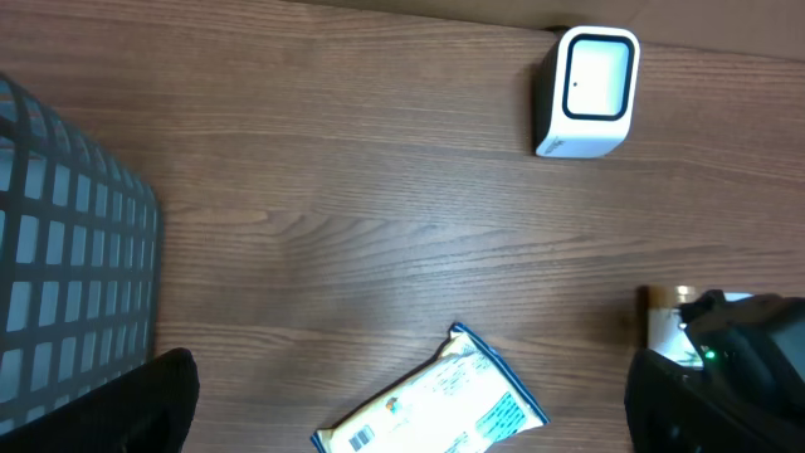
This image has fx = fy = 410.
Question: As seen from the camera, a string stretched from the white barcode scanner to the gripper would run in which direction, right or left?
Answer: left

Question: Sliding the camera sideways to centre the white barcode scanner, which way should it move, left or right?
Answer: right

